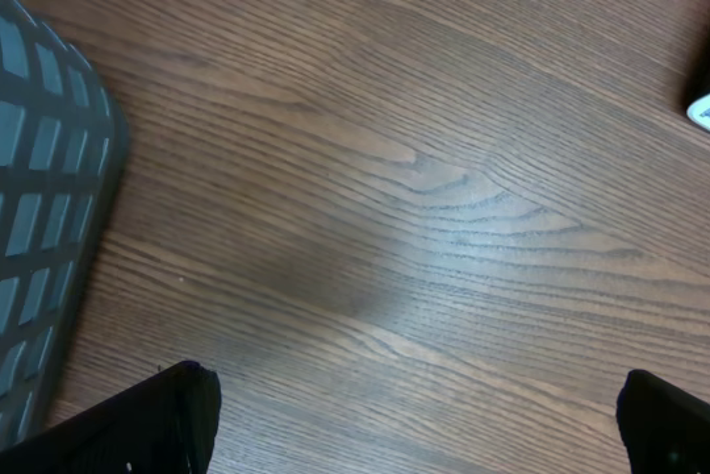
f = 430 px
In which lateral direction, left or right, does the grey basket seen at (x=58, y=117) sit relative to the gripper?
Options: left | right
left
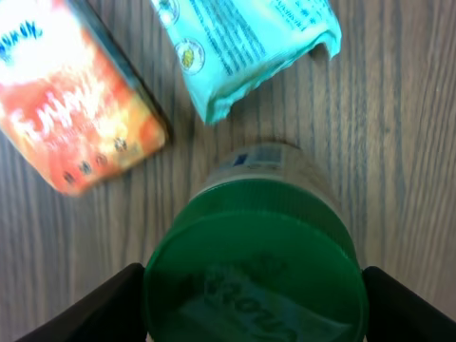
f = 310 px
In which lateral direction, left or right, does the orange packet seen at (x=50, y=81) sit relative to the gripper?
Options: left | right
left
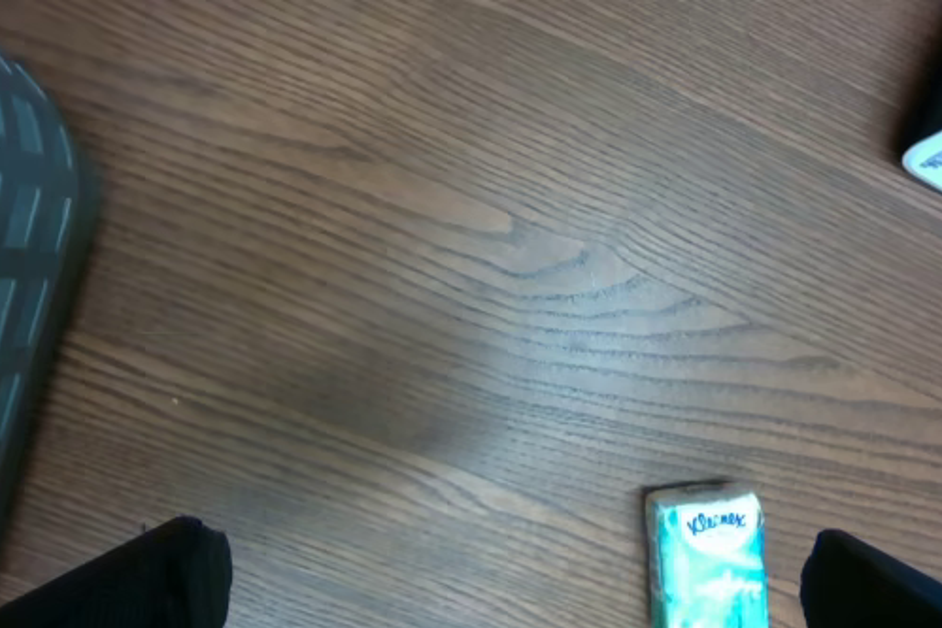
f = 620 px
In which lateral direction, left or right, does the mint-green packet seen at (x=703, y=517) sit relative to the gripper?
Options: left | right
right
